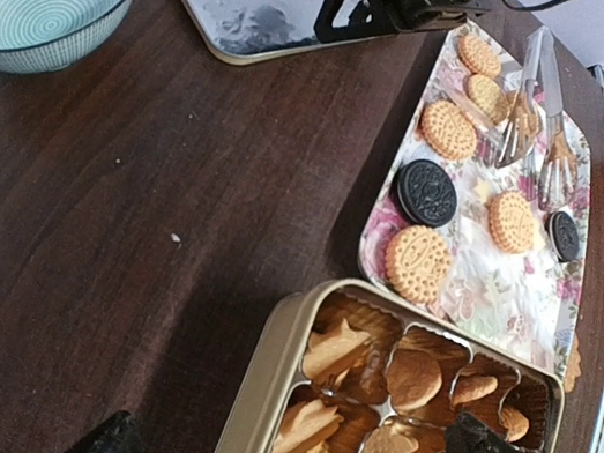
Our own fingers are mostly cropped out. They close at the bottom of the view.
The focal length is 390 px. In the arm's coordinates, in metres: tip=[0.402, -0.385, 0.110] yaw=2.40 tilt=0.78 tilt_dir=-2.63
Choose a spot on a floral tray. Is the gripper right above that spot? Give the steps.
Floral tray: pixel (516, 302)
Going straight down, the gripper lands at: (253, 412)
Error right in the image ~ 0.193 m
Error up in the image ~ 0.053 m
Image right, in the arm's axes = (cos(yaw), sin(yaw)) = (cos(2.40), sin(2.40)) = (-0.737, 0.675)
Image up, in the arm's axes = (-sin(yaw), cos(yaw)) = (-0.675, -0.737)
Move = error right * image right + error up * image up = 0.193 * (-0.737, 0.675) + 0.053 * (-0.675, -0.737) = (-0.178, 0.091) m
Goal = tip + move = (0.402, -0.385) + (-0.178, 0.091) = (0.224, -0.294) m
Distance to move = sqrt((-0.178)**2 + 0.091**2) = 0.200 m
Lined up (within 0.02 m)? 0.200 >= 0.02, so no
